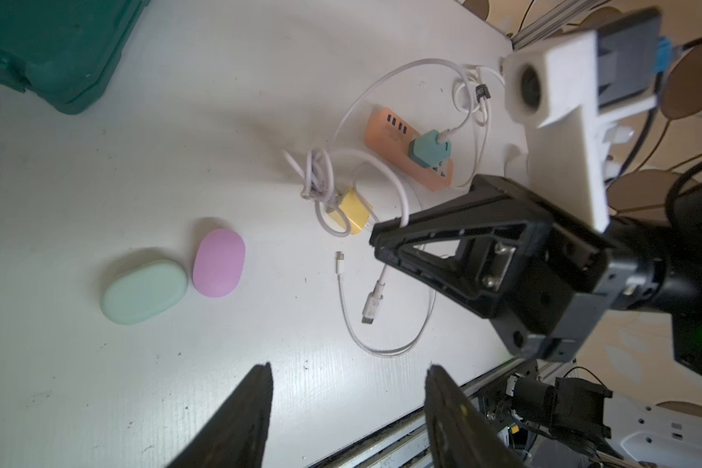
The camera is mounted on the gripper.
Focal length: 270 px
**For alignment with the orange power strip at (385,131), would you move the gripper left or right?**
Right.

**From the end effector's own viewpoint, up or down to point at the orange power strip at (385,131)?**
Go up.

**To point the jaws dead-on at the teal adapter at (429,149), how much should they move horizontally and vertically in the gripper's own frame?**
Shift it 4.3 inches to the right and 0.5 inches up.

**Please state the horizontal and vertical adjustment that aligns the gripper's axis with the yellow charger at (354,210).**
The sideways and vertical offset from the gripper's axis to the yellow charger at (354,210) is 0.3 inches to the right and 1.7 inches down.

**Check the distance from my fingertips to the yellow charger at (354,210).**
The gap is 9.5 inches.

